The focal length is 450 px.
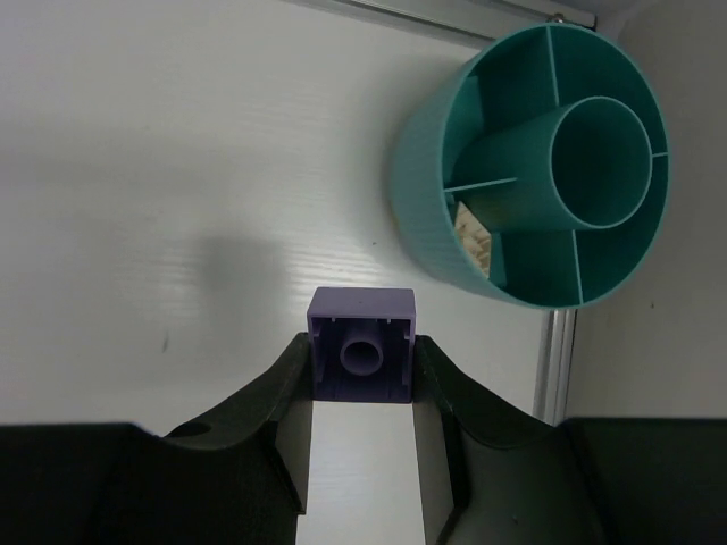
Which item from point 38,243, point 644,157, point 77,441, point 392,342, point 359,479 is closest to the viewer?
point 77,441

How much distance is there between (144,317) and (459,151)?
0.219 metres

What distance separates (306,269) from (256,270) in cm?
3.1

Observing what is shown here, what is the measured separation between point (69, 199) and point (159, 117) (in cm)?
6.7

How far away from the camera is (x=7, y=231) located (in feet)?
0.771

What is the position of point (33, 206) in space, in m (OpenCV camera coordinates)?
(-0.182, -0.039, 0.238)

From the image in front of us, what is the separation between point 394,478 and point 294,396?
25.8 cm

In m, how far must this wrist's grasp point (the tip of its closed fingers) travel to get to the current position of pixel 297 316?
0.147

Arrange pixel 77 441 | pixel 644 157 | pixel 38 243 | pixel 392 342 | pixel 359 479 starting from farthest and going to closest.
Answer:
pixel 359 479, pixel 38 243, pixel 644 157, pixel 392 342, pixel 77 441

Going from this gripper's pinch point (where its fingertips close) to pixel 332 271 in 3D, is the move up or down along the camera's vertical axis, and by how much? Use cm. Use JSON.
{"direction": "up", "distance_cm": 2.6}

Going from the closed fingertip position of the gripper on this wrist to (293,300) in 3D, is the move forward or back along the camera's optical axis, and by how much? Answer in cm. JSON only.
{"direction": "forward", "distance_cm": 13.9}

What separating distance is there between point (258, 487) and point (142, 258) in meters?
0.228

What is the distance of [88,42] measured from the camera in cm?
24.0

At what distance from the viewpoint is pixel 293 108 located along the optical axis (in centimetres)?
27.8

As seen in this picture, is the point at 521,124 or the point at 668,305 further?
the point at 668,305

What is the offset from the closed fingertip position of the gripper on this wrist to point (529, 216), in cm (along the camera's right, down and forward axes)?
(8.6, -5.4, 8.6)

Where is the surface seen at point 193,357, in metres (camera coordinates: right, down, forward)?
(-0.108, 0.048, 0.271)

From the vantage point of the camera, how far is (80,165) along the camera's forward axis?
24.3 centimetres

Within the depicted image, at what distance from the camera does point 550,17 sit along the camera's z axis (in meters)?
0.353

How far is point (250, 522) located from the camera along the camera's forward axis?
64mm

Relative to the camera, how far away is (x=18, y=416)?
0.244 m

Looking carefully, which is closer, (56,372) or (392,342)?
(392,342)

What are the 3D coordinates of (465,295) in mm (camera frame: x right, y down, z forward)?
(68, 13, 328)

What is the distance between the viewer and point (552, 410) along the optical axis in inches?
14.32

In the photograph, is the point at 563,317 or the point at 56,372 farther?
the point at 563,317

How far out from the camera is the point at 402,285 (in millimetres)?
311

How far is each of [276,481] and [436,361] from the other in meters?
0.050
